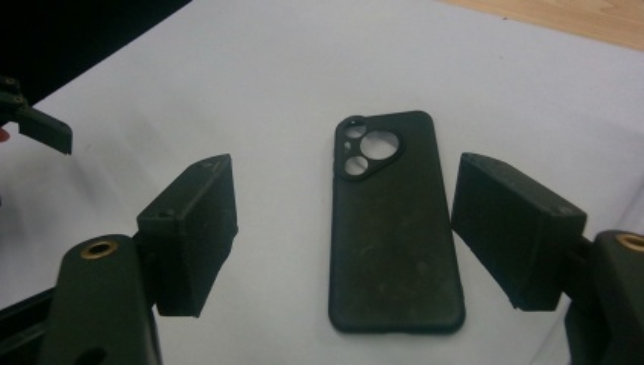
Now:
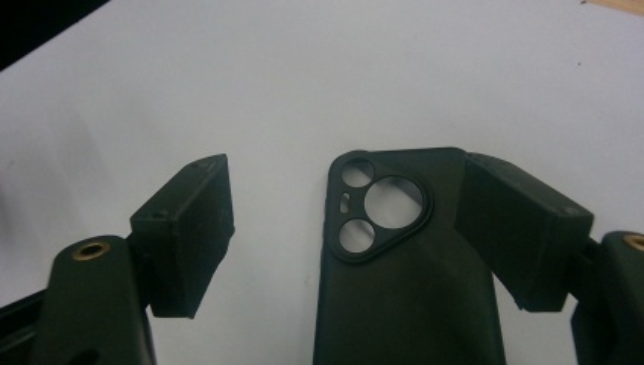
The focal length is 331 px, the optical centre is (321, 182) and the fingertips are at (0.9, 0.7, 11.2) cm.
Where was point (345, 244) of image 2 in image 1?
[348, 170]
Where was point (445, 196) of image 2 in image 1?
[414, 142]
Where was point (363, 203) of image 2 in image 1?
[359, 146]
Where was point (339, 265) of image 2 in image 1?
[344, 183]
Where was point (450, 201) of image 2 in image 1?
[418, 146]
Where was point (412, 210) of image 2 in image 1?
[391, 149]
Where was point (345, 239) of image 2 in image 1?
[348, 167]
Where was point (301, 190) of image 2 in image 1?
[316, 146]
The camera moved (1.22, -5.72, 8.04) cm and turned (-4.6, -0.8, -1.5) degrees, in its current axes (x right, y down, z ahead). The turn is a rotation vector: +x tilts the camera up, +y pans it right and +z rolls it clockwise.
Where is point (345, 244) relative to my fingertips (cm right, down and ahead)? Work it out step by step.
In image 1: (348, 170)
Lens distortion: small
Corrected for the turn = (348, 170) rotated by (4.6, 0.8, 1.5) degrees = (353, 144)
Parallax in y = 144 - 244 = -100 px
Pixels from centre = 144 - 182 = -38 px
Depth = (focal length * move down - pixels from centre * move ahead) / parallax = (331 * (-5.72) - (-38) * 8.04) / (-100) = (-1893.32 - (-305.52)) / (-100) = -1587.8 / (-100) = 15.9 cm
Right of the camera = (x - centre x) * depth / focal length = (345 - 321) * 15.9 / 331 = 1.2 cm
Down from the camera = (y - centre y) * depth / focal length = (244 - 182) * 15.9 / 331 = 3.0 cm
Offset = (right, down, depth) - fingertips = (1.2, 3.0, 15.9) - (0.9, 0.7, 11.2) = (0.3, 2.3, 4.7) cm
Between the fingers? no
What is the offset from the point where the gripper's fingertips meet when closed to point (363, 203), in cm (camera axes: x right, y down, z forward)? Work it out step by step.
In image 1: (359, 146)
Lens distortion: small
Corrected for the turn = (359, 146) rotated by (4.6, 0.8, 1.5) degrees = (365, 120)
Parallax in y = 120 - 203 = -83 px
Pixels from centre = 120 - 182 = -62 px
Depth = (focal length * move down - pixels from centre * move ahead) / parallax = (331 * (-5.72) - (-62) * 8.04) / (-83) = (-1893.32 - (-498.48)) / (-83) = -1394.84 / (-83) = 16.8 cm
Right of the camera = (x - centre x) * depth / focal length = (363 - 321) * 16.8 / 331 = 2.1 cm
Down from the camera = (y - centre y) * depth / focal length = (203 - 182) * 16.8 / 331 = 1.1 cm
Offset = (right, down, depth) - fingertips = (2.1, 1.1, 16.8) - (0.9, 0.7, 11.2) = (1.2, 0.4, 5.6) cm
Between the fingers? no
